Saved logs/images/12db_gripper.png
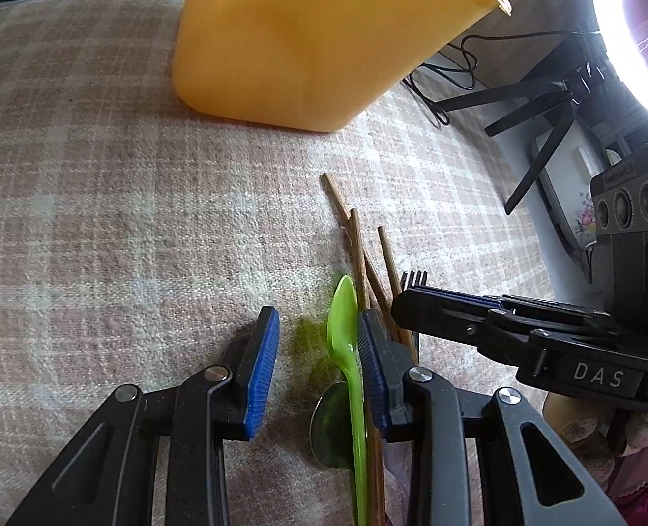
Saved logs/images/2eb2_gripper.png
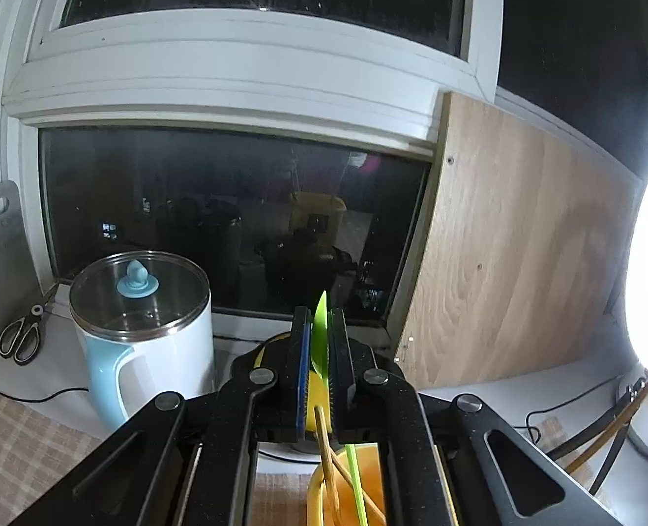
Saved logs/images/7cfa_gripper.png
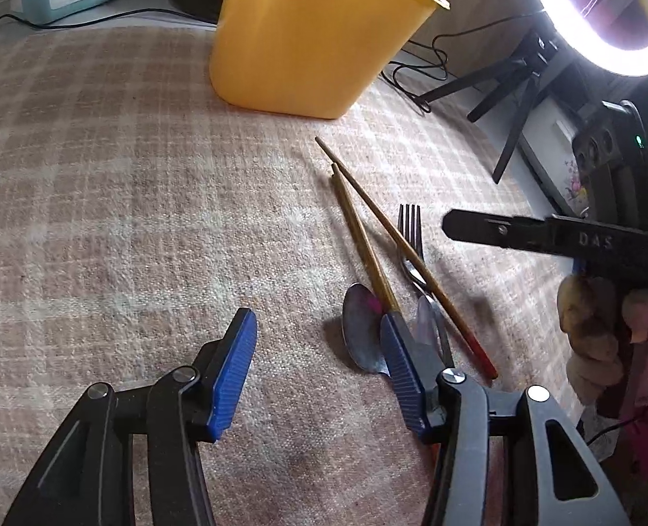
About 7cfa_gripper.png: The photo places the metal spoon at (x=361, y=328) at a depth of 15 centimeters.
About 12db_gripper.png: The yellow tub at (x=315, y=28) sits 9 centimeters from the camera.
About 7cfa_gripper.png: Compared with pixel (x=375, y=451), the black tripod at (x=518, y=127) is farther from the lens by 16 centimeters.
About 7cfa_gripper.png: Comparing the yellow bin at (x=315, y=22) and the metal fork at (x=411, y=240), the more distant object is the metal fork.
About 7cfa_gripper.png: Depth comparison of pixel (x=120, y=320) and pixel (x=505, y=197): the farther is pixel (x=505, y=197).
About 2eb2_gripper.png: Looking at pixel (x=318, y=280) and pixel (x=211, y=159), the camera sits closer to pixel (x=211, y=159).
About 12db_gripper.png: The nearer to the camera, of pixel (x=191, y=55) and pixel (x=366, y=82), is pixel (x=191, y=55).
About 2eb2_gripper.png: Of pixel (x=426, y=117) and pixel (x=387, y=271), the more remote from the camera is pixel (x=387, y=271).
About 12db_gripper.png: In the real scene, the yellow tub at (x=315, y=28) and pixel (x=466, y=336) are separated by 14 centimeters, point to point.
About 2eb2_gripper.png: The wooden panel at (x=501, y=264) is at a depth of 37 centimeters.
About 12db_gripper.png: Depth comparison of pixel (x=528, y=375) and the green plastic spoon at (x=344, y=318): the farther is the green plastic spoon at (x=344, y=318).
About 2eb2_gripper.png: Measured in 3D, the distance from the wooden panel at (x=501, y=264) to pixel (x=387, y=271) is 18 centimeters.
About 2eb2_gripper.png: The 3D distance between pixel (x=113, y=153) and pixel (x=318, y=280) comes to 37 centimeters.
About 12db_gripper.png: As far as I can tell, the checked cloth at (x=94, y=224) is 10 centimeters from the camera.
